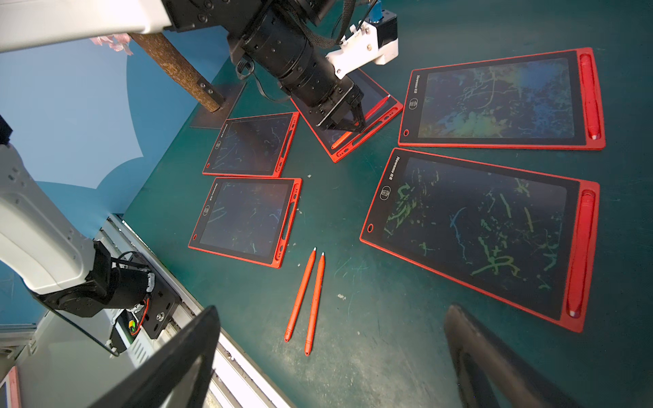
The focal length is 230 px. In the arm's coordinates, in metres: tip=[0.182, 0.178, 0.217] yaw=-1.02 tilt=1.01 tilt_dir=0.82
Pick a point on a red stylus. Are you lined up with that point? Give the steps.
Red stylus: at (586, 213)
Where the gripper would land if lowered straight down: (399, 323)
Offset right in the picture ≈ 0.201 m
Offset up in the picture ≈ 0.096 m
Picture right, in the arm's axes = (cos(yaw), sin(yaw)) = (cos(-1.02), sin(-1.02)) = (0.523, -0.852)
Picture up, in the arm's axes = (-sin(yaw), cos(yaw)) = (0.852, 0.523)
Move = offset right × picture right + offset up × picture up = 0.201 × (0.523, -0.852) + 0.096 × (0.852, 0.523) = (0.187, -0.121) m
New position = tip + move = (0.182, 0.178) + (0.187, -0.121) = (0.369, 0.057) m
Distance to move = √(0.187² + (-0.121)²) = 0.223 m
Lined up (within 0.02 m)? 0.223 ≥ 0.02, so no
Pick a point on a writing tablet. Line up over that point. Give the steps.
Writing tablet: at (497, 227)
Where the gripper would land if lowered straight down: (399, 323)
Offset right in the picture ≈ 0.123 m
Offset up in the picture ≈ 0.093 m
Picture right, in the arm's axes = (cos(yaw), sin(yaw)) = (cos(-1.02), sin(-1.02)) = (0.523, -0.852)
Picture up, in the arm's axes = (-sin(yaw), cos(yaw)) = (0.852, 0.523)
Move = offset right × picture right + offset up × picture up = 0.123 × (0.523, -0.852) + 0.093 × (0.852, 0.523) = (0.144, -0.056) m
New position = tip + move = (0.182, 0.178) + (0.144, -0.056) = (0.326, 0.122) m
Distance to move = √(0.144² + (-0.056)²) = 0.155 m
Lined up to begin with (within 0.02 m)? 0.155 ≥ 0.02, so no
